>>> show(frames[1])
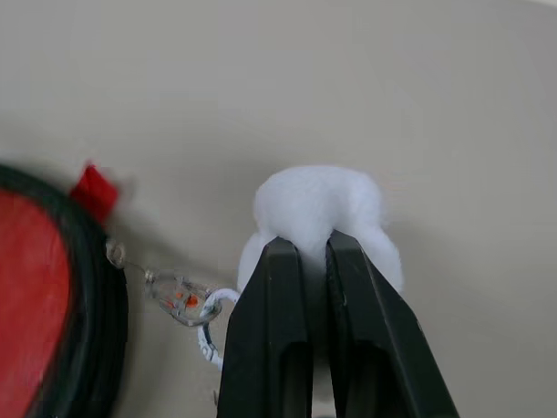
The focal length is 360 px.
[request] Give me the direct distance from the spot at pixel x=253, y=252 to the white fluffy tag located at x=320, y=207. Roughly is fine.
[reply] Roughly 31 millimeters
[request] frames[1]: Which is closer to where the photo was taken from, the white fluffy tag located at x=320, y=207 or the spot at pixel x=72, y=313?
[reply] The white fluffy tag located at x=320, y=207
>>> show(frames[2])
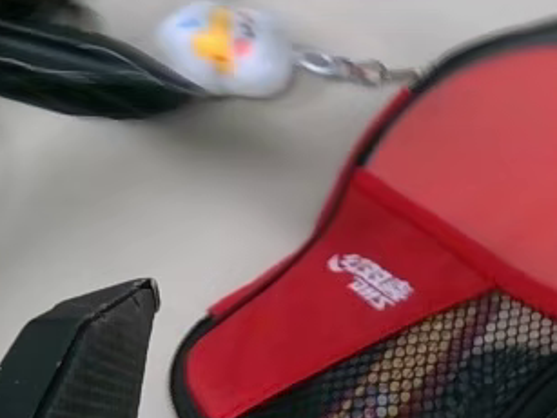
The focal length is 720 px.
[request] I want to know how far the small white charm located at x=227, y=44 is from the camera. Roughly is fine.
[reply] Roughly 343 millimeters
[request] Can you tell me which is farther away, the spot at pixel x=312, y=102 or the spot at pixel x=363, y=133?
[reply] The spot at pixel x=312, y=102
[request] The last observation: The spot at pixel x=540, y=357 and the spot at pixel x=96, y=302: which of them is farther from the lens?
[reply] The spot at pixel x=540, y=357
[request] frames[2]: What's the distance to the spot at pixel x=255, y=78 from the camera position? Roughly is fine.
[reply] Roughly 348 millimeters
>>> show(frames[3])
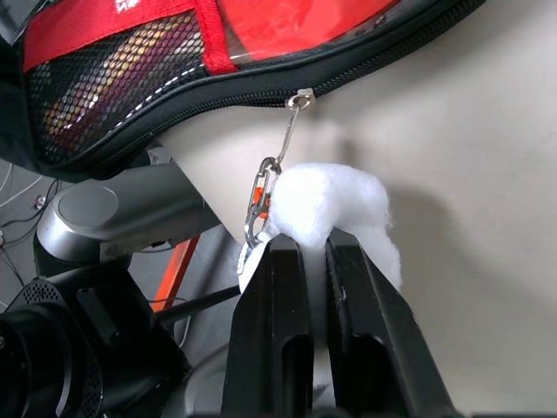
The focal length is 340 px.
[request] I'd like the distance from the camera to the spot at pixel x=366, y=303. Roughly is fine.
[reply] Roughly 67 millimeters
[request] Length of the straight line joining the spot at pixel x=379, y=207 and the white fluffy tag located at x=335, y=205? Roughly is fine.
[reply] Roughly 18 millimeters
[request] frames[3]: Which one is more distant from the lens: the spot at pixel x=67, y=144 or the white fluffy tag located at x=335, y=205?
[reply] The spot at pixel x=67, y=144
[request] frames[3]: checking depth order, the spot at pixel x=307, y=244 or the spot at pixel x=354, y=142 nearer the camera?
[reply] The spot at pixel x=307, y=244
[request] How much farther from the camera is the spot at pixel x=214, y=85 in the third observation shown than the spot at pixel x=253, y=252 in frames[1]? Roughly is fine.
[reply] 25 millimeters
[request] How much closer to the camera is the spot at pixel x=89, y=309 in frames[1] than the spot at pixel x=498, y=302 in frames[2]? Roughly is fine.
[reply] 104 millimeters
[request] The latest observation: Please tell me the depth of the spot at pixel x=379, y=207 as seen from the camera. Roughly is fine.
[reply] Roughly 98 millimeters
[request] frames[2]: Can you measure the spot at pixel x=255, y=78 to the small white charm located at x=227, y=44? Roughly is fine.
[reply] Roughly 20 millimeters
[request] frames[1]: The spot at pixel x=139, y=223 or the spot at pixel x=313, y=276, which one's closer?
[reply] The spot at pixel x=313, y=276
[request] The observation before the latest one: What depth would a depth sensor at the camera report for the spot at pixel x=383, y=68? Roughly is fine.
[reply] Roughly 387 millimeters
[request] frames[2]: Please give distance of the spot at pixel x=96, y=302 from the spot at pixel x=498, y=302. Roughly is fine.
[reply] Roughly 187 millimeters
